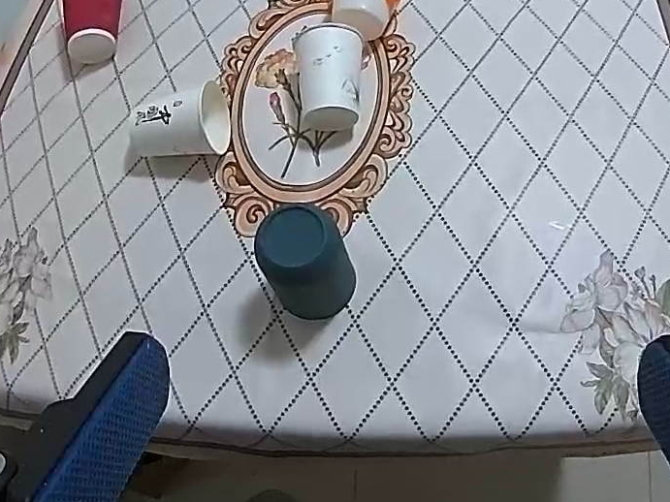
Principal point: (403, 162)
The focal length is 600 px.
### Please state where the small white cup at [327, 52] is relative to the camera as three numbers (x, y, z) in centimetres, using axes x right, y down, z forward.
(-6.9, -11.3, 55.9)

